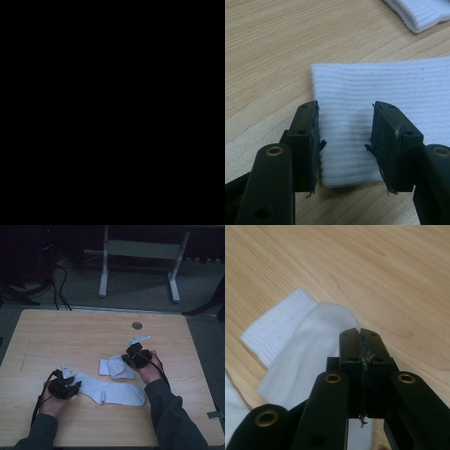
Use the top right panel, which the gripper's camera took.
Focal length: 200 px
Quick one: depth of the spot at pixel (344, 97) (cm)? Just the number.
10.3
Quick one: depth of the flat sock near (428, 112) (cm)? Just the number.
11.7
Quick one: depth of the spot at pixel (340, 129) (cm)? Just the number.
9.5
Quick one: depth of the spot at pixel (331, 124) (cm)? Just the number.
9.6
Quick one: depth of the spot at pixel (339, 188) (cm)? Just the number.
9.9
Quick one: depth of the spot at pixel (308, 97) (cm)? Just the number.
12.3
